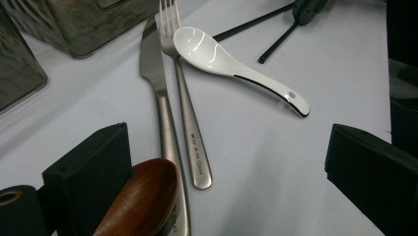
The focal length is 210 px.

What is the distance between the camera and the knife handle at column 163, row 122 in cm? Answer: 15.3
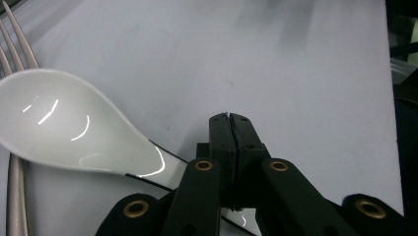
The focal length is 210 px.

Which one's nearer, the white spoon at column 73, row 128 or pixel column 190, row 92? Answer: white spoon at column 73, row 128
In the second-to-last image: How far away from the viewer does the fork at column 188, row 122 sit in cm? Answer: 15.8
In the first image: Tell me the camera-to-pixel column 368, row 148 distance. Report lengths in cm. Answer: 6.8
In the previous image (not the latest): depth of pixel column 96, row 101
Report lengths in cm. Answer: 16.5
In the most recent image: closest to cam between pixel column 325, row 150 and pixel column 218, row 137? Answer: pixel column 218, row 137
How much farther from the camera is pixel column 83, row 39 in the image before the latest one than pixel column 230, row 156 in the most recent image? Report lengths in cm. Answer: 10.6
